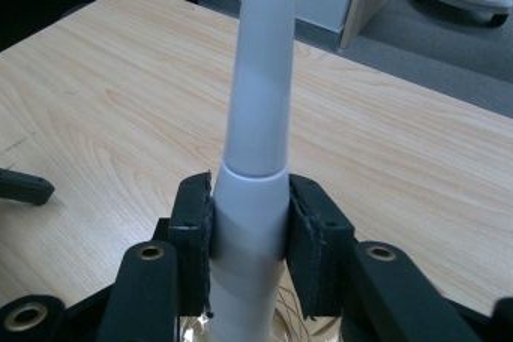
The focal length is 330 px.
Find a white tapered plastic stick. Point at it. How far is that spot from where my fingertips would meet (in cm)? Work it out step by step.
Where the fingertips would meet: pixel (244, 198), depth: about 11.2 cm
White tapered plastic stick: pixel (251, 194), depth: about 8.4 cm
Ahead = object depth - fingertip depth = 8.4 - 11.2 = -2.8 cm
Right of the fingertips: about 0.0 cm
Down from the fingertips: about -0.3 cm
Distance = sqrt(ahead^2 + right^2 + down^2) = sqrt((-2.8)^2 + 0.0^2 + (-0.3)^2) = 2.8 cm
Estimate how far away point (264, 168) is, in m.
0.08
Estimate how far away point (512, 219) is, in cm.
22.8
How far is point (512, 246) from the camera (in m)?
0.22
